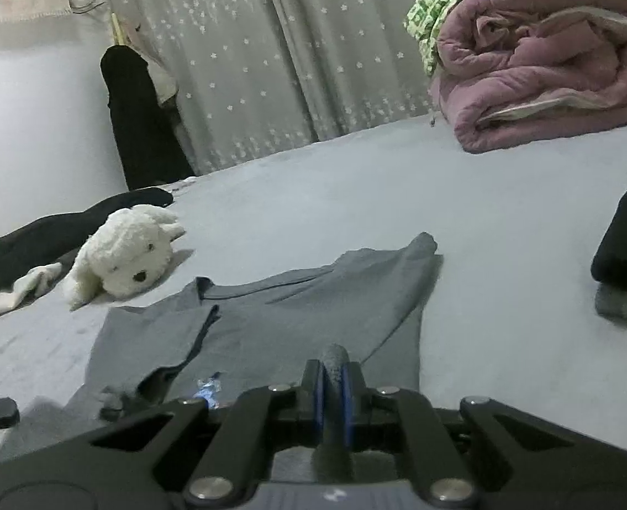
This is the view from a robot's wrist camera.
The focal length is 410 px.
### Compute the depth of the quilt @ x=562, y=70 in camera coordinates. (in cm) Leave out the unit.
57.5

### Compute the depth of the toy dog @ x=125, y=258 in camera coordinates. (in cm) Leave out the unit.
55.2

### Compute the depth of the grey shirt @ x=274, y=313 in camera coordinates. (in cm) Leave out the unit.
34.9

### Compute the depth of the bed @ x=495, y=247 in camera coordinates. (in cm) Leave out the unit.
34.6

